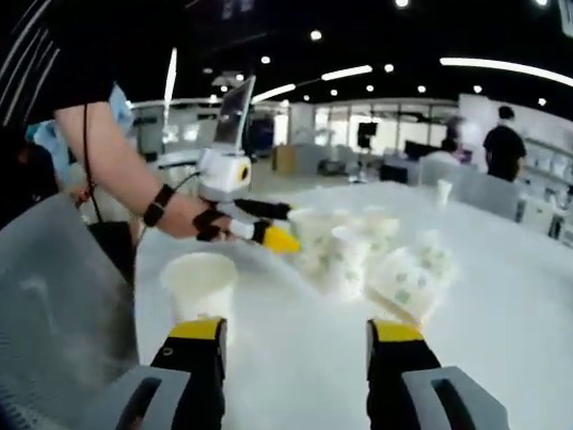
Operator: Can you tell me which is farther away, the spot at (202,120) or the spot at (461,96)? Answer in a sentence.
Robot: The spot at (202,120) is the more distant one.
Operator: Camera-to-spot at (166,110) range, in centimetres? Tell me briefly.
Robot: Looks like 477.5 cm.
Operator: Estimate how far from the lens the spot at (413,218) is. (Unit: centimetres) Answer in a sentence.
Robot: I'd say 59.0 cm.
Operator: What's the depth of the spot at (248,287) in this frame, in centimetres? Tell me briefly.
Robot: About 29.6 cm.
